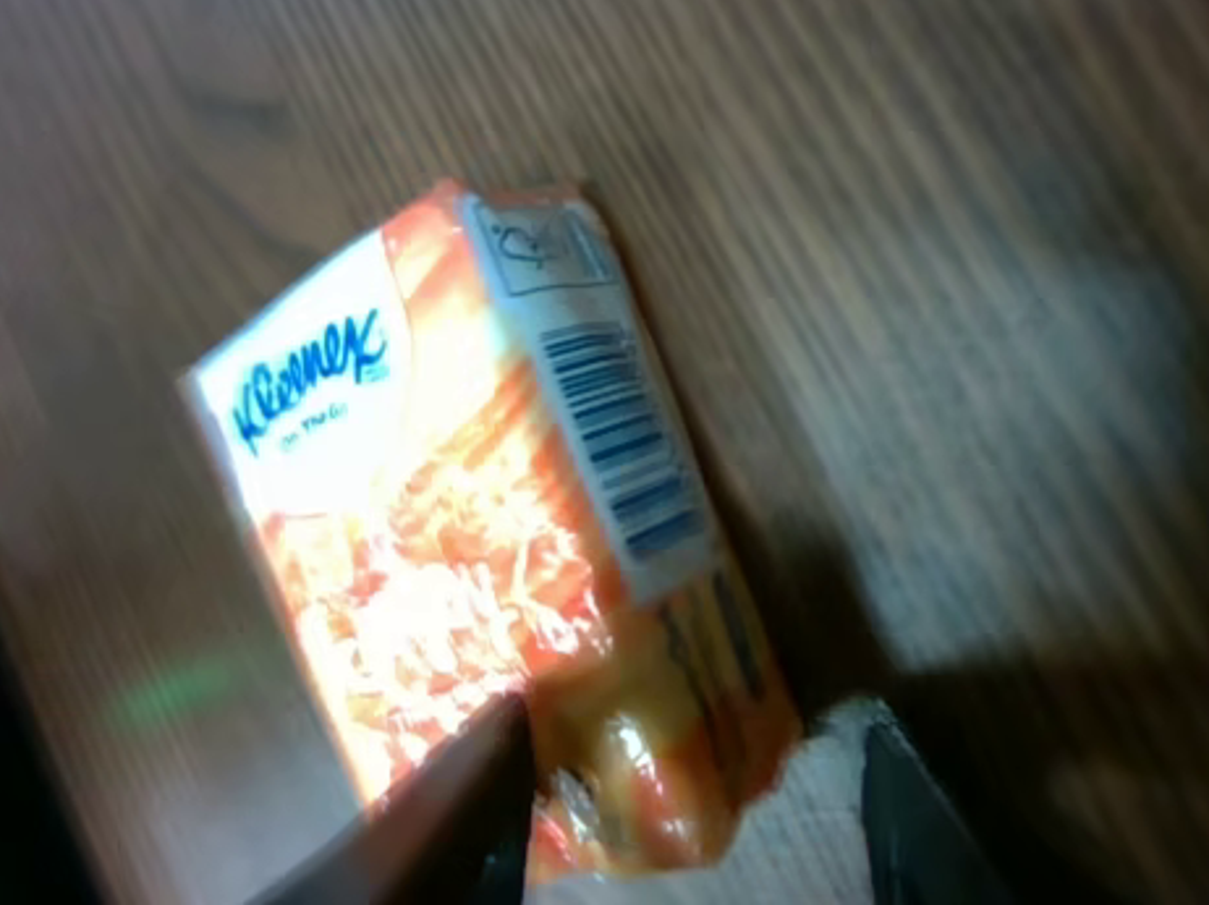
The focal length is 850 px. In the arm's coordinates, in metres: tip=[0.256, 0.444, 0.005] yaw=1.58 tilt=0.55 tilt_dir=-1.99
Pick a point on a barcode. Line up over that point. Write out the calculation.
Barcode: pixel (637, 469)
Going straight down, the gripper lands at: (694, 742)
Offset right in the picture ≈ -0.007 m
Offset up in the picture ≈ 0.031 m
Picture right, in the arm's axes = (cos(yaw), sin(yaw)) = (cos(1.58), sin(1.58)) = (-0.009, 1.000)
Picture up, in the arm's axes = (-sin(yaw), cos(yaw)) = (-1.000, -0.009)
Move = offset right * picture right + offset up * picture up = -0.007 * (-0.009, 1.000) + 0.031 * (-1.000, -0.009) = (-0.031, -0.007) m
New position = tip + move = (0.256, 0.444) + (-0.031, -0.007) = (0.225, 0.437) m
Distance to move = sqrt((-0.031)^2 + (-0.007)^2) = 0.032 m
Lined up before the move (within 0.02 m)? 0.032 >= 0.02, so no
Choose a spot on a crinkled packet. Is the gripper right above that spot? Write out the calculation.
Crinkled packet: pixel (451, 448)
Going straight down, the gripper lands at: (694, 742)
Offset right in the picture ≈ -0.025 m
Offset up in the picture ≈ 0.033 m
Picture right, in the arm's axes = (cos(yaw), sin(yaw)) = (cos(1.58), sin(1.58)) = (-0.009, 1.000)
Picture up, in the arm's axes = (-sin(yaw), cos(yaw)) = (-1.000, -0.009)
Move = offset right * picture right + offset up * picture up = -0.025 * (-0.009, 1.000) + 0.033 * (-1.000, -0.009) = (-0.033, -0.025) m
New position = tip + move = (0.256, 0.444) + (-0.033, -0.025) = (0.223, 0.419) m
Distance to move = sqrt((-0.033)^2 + (-0.025)^2) = 0.041 m
Lined up (within 0.02 m)? 0.041 >= 0.02, so no
